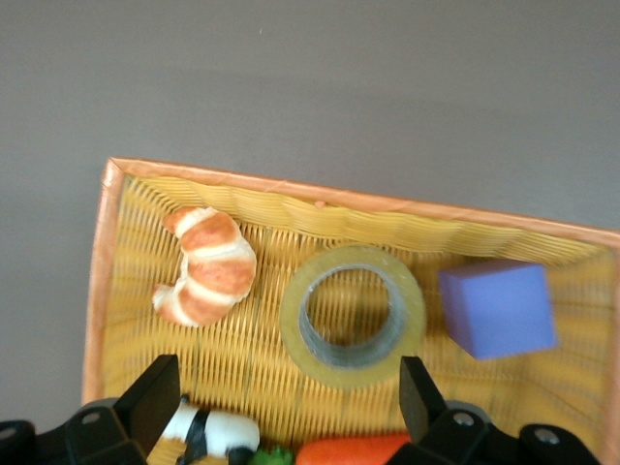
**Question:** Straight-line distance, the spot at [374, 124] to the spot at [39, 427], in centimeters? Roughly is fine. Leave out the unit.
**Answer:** 42

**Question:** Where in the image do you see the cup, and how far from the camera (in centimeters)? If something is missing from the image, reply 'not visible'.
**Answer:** not visible

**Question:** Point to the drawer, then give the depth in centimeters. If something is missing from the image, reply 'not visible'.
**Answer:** not visible

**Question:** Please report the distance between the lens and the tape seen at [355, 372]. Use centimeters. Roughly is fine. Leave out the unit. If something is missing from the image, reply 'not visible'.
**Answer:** 29

